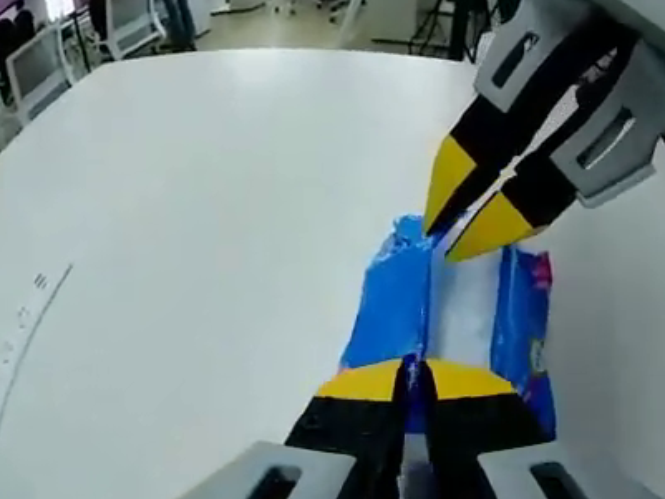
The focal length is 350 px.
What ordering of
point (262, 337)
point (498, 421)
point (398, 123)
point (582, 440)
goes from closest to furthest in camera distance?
point (498, 421) → point (582, 440) → point (262, 337) → point (398, 123)

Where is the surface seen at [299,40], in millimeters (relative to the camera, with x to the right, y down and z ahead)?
(-374, -1757, 2641)

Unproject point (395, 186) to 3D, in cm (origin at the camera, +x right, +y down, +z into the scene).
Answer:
(4.9, -5.0, 27.0)

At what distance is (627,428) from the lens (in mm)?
127

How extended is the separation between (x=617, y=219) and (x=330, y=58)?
41.9 cm

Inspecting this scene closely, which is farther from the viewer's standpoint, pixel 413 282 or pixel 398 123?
pixel 398 123

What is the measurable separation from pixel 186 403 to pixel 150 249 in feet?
0.432

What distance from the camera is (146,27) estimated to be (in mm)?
2042

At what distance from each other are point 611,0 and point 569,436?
19.9 centimetres

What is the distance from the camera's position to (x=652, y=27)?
0.158 feet

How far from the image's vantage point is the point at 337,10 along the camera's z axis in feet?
10.161

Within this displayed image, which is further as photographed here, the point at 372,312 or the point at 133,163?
the point at 133,163

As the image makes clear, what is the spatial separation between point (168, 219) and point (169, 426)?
0.169 meters

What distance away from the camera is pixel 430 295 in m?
0.132

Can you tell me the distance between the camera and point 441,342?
0.129 meters

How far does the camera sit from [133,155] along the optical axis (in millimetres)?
357

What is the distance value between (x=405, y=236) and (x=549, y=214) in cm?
6.7

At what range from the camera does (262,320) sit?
21.3 centimetres

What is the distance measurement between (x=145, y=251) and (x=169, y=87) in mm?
338

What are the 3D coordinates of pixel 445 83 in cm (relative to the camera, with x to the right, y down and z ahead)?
(12.9, -19.9, 37.1)

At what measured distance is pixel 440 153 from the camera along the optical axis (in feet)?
0.457

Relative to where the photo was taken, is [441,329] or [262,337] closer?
[441,329]

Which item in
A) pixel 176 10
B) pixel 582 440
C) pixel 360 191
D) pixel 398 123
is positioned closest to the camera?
pixel 582 440
